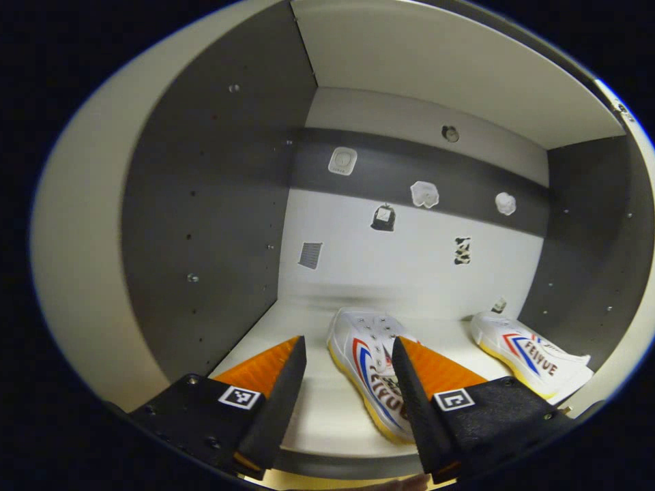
How far does the camera sit from the white shelf near (297, 320)? Don't use digits.
Two hundred ninety-three millimetres.
Which is at less depth: point (486, 178) or point (487, 345)?
Point (487, 345).
which of point (338, 121) and point (207, 346) does the camera see from farther away
Point (338, 121).
Point (472, 363) nearer to the lens than point (340, 129)? Reply YES or NO.
YES.
How far does point (359, 109) lie from the point of view of this shot? Don't use digits.
Two hundred seventy-nine millimetres.
So how far is the white shelf near (297, 320) from point (487, 345)? Don't use digits.
Two hundred seventy millimetres.
What distance separates point (486, 178) from point (472, 363)? Don't use digits.
Three hundred eighteen millimetres.
Could you tell me how far apart point (338, 121) and point (207, 346) really are? Don't use digits.
Three hundred sixty-three millimetres.
